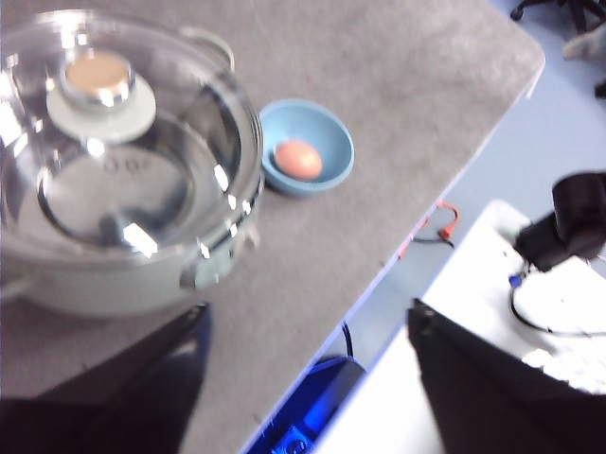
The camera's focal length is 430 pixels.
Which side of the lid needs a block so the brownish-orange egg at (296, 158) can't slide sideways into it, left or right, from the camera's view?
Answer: right
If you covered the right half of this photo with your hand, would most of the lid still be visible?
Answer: yes
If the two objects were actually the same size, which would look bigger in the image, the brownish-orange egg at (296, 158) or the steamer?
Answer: the steamer
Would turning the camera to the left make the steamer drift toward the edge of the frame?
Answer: no
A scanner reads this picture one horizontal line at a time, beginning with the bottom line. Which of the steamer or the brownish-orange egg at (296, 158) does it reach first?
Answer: the steamer
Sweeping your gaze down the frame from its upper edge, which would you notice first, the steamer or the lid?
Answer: the lid
